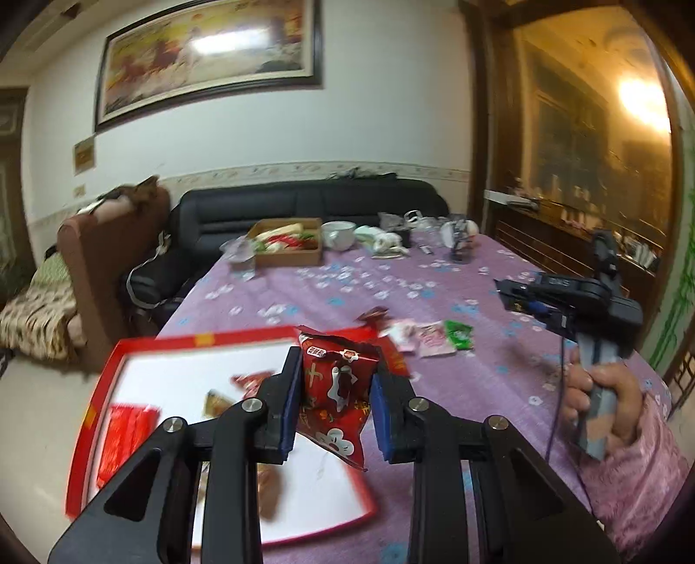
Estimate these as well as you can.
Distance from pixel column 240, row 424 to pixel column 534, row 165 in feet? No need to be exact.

7 feet.

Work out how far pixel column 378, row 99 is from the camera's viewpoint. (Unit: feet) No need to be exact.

5 feet.

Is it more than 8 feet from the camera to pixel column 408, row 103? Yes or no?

No.

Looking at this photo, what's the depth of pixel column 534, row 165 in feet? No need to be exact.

4 feet.

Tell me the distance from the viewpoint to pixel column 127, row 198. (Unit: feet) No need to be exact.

4 feet.

